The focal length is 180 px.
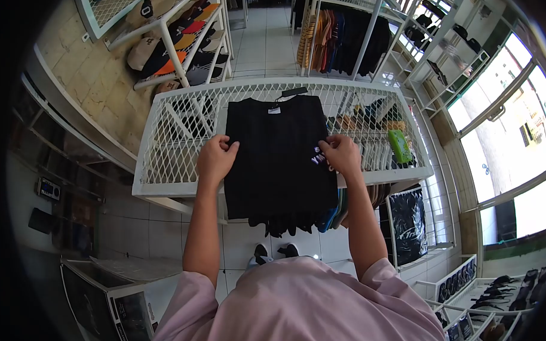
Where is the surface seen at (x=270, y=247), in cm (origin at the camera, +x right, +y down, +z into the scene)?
(-2.9, 60.6, 135.4)

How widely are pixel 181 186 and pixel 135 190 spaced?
173mm

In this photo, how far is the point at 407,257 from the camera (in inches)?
28.01

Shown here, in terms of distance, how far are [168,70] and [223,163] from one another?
568mm

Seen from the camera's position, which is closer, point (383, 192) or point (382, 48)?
point (383, 192)

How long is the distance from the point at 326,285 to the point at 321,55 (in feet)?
6.420

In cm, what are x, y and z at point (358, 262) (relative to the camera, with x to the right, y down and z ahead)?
(19.3, 21.5, 35.1)

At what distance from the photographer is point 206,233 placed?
358 mm

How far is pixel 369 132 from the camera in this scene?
83.5cm

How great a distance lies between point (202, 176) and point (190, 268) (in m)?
0.209

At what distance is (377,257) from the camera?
32.5cm

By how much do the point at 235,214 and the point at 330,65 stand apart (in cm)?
194.9

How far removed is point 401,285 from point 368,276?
0.291 ft

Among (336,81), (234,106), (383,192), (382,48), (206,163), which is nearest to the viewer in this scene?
(206,163)

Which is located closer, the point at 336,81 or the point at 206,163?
the point at 206,163

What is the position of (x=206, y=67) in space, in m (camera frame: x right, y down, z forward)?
(-0.429, -0.639, 0.970)

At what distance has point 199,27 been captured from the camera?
0.729 meters

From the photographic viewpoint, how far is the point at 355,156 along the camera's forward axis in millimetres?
389

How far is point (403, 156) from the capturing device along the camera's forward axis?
0.434 m

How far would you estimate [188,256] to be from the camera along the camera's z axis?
34.2cm

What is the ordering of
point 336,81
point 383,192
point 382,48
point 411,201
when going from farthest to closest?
point 382,48 > point 336,81 > point 411,201 > point 383,192

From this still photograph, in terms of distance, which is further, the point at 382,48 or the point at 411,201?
the point at 382,48

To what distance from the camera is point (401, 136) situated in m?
0.452
